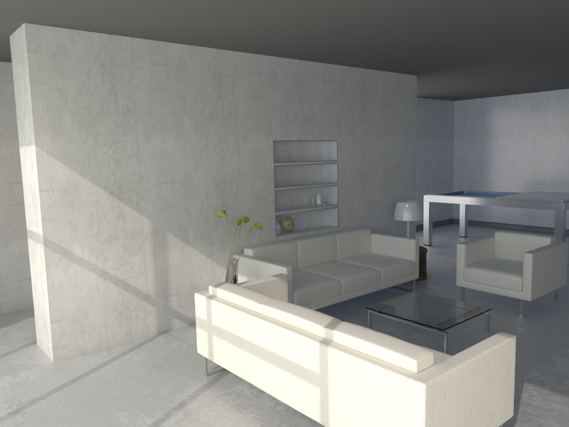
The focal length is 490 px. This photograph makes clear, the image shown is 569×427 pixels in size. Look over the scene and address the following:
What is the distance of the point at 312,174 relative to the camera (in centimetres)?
565

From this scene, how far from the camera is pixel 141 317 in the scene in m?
4.21

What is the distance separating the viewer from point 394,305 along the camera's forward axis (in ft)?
14.2

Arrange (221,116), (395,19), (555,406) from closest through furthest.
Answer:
(555,406), (395,19), (221,116)

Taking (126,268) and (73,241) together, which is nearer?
(73,241)

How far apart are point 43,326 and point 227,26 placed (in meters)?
2.75

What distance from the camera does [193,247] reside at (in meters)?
4.48

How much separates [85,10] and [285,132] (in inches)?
91.2

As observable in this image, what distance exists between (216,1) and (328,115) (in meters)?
2.53

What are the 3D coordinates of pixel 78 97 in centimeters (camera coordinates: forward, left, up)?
(375, 157, 88)

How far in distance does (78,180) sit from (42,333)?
4.21 feet

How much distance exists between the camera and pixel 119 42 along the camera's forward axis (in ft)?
12.8

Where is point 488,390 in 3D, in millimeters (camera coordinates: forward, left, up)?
(2364, -980, -846)

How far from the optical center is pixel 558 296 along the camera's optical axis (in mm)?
5113

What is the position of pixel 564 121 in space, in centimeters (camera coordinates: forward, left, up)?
(842, -478, 157)

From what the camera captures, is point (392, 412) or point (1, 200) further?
point (1, 200)

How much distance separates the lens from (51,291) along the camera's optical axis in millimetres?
3732

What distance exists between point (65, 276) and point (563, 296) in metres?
4.76

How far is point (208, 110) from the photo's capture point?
14.7 feet

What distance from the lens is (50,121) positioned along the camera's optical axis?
3637 millimetres

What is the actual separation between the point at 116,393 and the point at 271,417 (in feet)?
3.56

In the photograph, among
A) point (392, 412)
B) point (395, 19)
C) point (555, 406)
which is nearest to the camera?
point (392, 412)

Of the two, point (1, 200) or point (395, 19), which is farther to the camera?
point (1, 200)
